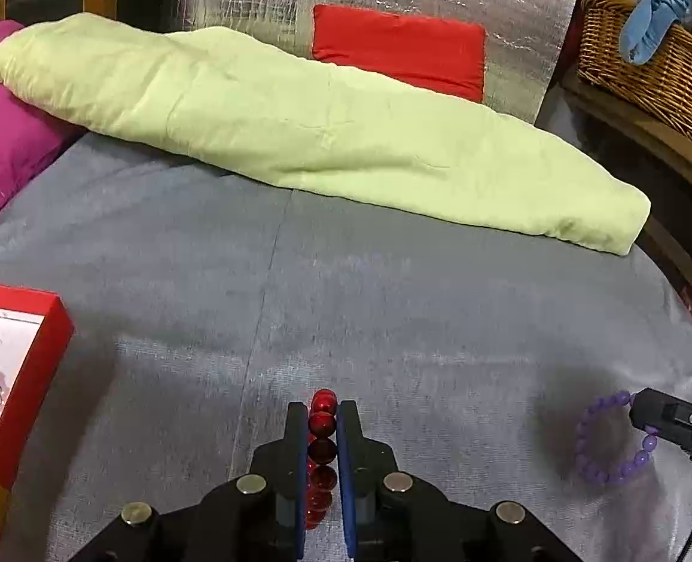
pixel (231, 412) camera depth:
6.9 inches.
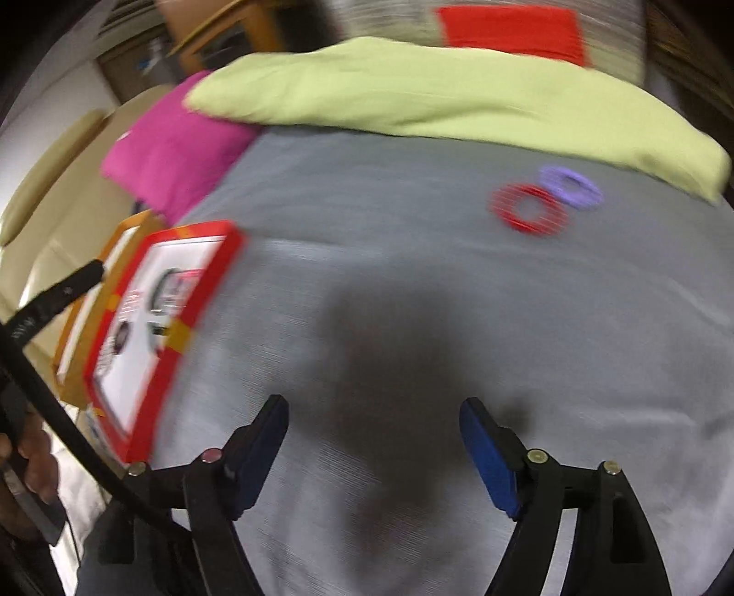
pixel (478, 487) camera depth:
4.8 inches.
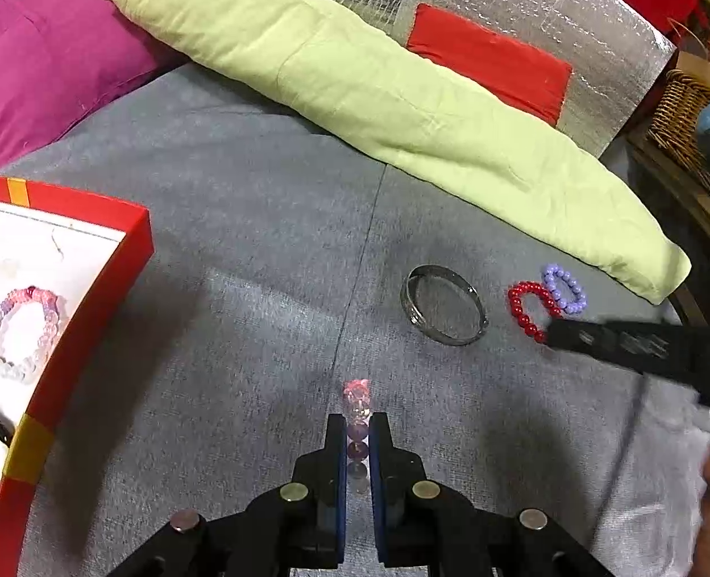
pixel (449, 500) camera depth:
2.6 inches.
